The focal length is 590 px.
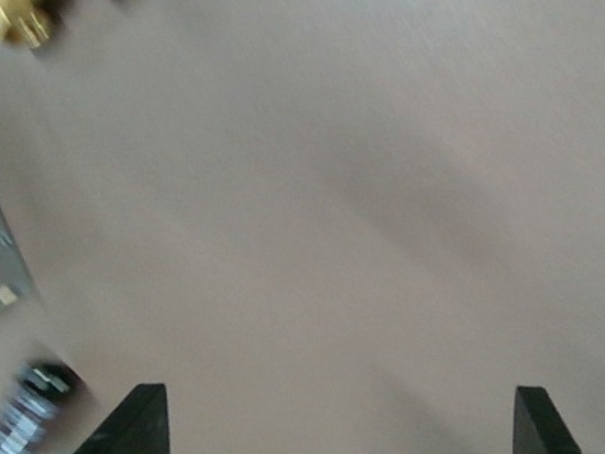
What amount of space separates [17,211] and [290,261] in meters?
0.16

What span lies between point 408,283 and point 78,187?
0.18 m

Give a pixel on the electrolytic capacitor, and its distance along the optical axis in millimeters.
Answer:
(31, 409), 309 millimeters

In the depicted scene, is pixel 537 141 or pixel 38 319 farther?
pixel 38 319

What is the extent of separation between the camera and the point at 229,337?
0.29 meters

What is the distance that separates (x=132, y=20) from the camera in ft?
0.94

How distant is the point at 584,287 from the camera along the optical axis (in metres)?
0.22

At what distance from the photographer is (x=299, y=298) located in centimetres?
27.0

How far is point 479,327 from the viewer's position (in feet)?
0.78

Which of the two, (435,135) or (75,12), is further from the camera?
(75,12)

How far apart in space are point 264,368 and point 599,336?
0.15 meters

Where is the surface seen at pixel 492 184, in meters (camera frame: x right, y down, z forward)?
(0.076, -0.017, 0.229)

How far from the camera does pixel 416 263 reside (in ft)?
0.81

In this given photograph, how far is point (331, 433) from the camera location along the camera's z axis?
0.895 ft

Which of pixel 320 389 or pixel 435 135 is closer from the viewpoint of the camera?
pixel 435 135

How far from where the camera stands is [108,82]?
29.7 centimetres

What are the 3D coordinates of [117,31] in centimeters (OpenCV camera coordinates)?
(-8.8, -9.4, 29.1)

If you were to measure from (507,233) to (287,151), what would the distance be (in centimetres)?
10.2
